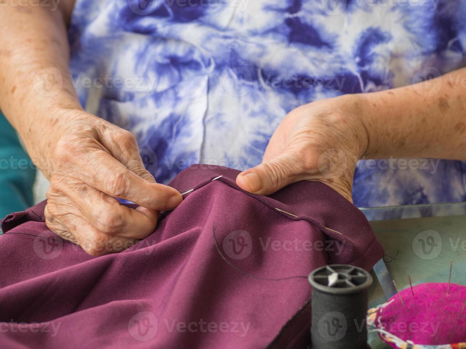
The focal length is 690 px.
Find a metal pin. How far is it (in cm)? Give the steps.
Position in the image: (449, 277)
Opposite edges: (447, 294), (452, 259)
Apparent size = sqrt((452 - 447)^2 + (294 - 259)^2) = 35 px
True size: about 2.2 cm
Distance = focal length * true size / apparent size = 690 * 2.2 / 35 = 43.4 cm
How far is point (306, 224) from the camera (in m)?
0.470
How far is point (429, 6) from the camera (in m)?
0.630
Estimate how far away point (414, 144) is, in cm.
63.6
